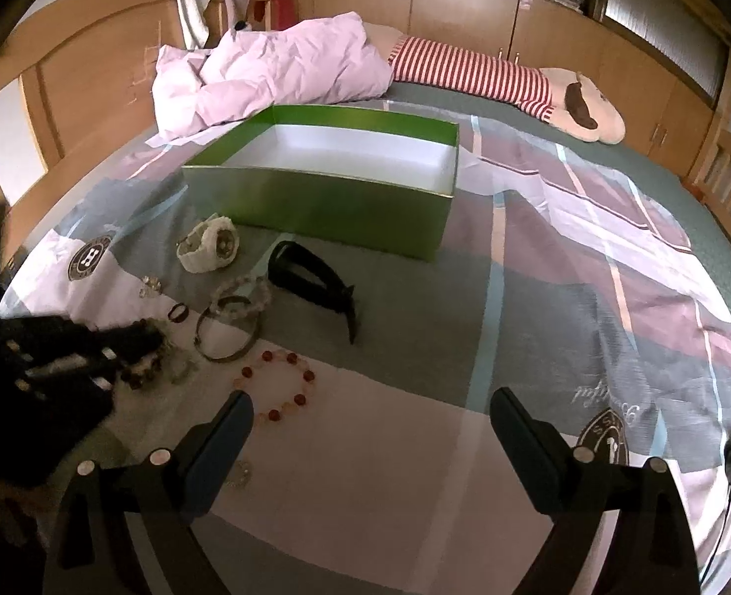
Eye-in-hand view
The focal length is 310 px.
**Camera distance of point (198, 474)? No need to be exact.**
0.06 m, roughly.

**The white watch at (209, 245) vs point (190, 450), which is nearer the lens?**
Point (190, 450) is the nearer one.

**Estimate depth: the black strap at (313, 277). No need to be exact.**
Maybe 0.25 m.

**What's the range from the camera to the open green box at (327, 203)? No need to be exact.**
I'd estimate 0.25 m.

**which one is more distant the striped plush toy at (501, 79) or the crumpled pink quilt at (278, 79)**
The striped plush toy, by depth.

**The patterned sheet at (575, 281) is how far from the camera? No need to be exact.**
The depth is 0.25 m.

